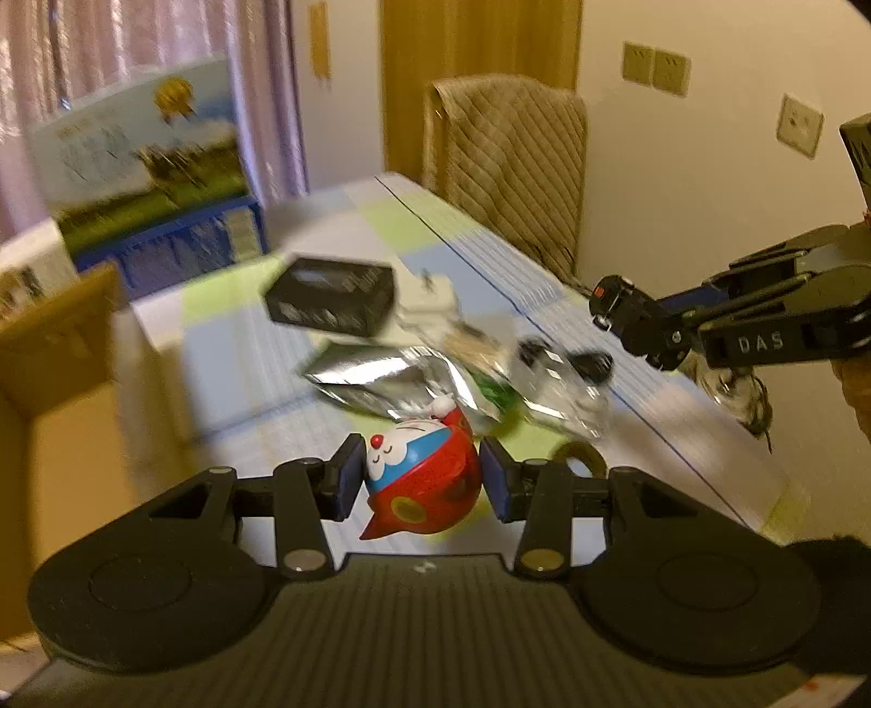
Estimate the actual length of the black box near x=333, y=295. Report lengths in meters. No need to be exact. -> approx. 0.13 meters
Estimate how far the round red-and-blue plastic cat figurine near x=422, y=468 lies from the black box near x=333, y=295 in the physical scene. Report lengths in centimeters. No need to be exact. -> approx. 29 centimeters
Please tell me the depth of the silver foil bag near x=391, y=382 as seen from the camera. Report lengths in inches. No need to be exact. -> approx. 13 inches
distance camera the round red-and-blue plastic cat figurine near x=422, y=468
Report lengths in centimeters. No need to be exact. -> approx. 13 centimeters
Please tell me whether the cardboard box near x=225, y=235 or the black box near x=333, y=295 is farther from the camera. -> the cardboard box
